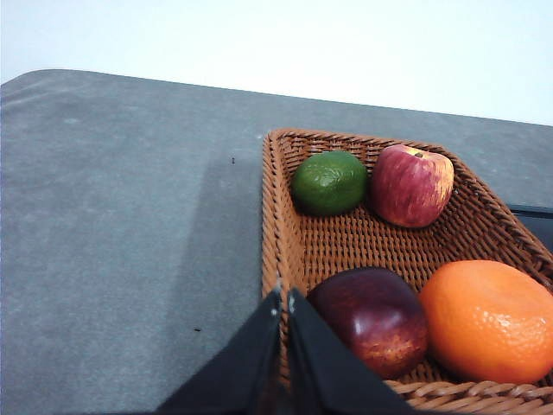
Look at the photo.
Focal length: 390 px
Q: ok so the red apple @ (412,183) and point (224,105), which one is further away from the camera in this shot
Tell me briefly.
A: Point (224,105), I'd say.
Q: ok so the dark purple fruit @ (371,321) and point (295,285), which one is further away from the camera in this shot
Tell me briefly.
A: Point (295,285), I'd say.
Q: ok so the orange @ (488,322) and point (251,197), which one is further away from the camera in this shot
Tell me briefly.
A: Point (251,197), I'd say.
